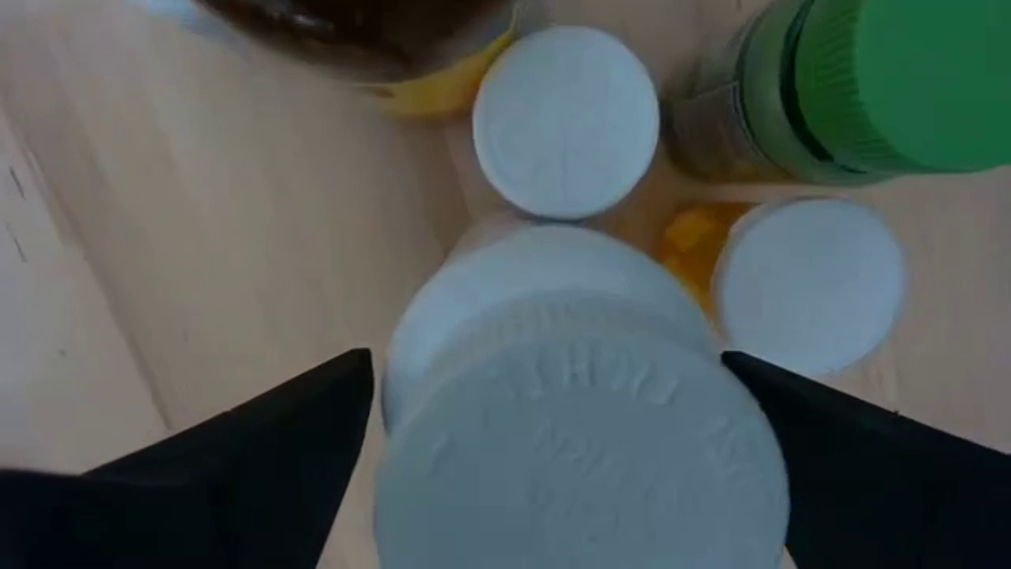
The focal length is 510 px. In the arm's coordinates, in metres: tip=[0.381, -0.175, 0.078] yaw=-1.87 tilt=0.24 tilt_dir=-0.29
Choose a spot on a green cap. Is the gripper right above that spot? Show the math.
Green cap: at (901, 79)
Where the gripper would land: (555, 378)
Error right in the picture: about 0.061 m
Error up in the picture: about 0.057 m
Picture right, in the arm's axes = (cos(yaw), sin(yaw)) = (cos(-1.87), sin(-1.87)) = (-0.295, -0.956)
Picture up, in the arm's axes = (-sin(yaw), cos(yaw)) = (0.956, -0.295)
Move = error right * picture right + error up * picture up = 0.061 * (-0.295, -0.956) + 0.057 * (0.956, -0.295) = (0.036, -0.075) m
Target = tip + move = (0.381, -0.175) + (0.036, -0.075) = (0.417, -0.250) m
Length of the move = sqrt(0.036^2 + (-0.075)^2) = 0.083 m
Lined up (within 0.02 m)? 0.083 >= 0.02, so no
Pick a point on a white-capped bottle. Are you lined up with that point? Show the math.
White-capped bottle: at (585, 460)
Where the gripper would land: (555, 378)
Error right in the picture: about -0.001 m
Error up in the picture: about 0.005 m (as if seen from straight overhead; perspective puts the point's pixel below the landing spot)
Picture right, in the arm's axes = (cos(yaw), sin(yaw)) = (cos(-1.87), sin(-1.87)) = (-0.295, -0.956)
Picture up, in the arm's axes = (-sin(yaw), cos(yaw)) = (0.956, -0.295)
Move = error right * picture right + error up * picture up = -0.001 * (-0.295, -0.956) + 0.005 * (0.956, -0.295) = (0.005, -0.001) m
Target = tip + move = (0.381, -0.175) + (0.005, -0.001) = (0.386, -0.176) m
Length of the move = sqrt(0.005^2 + (-0.001)^2) = 0.005 m
Lined up (within 0.02 m)? 0.005 < 0.02, so yes
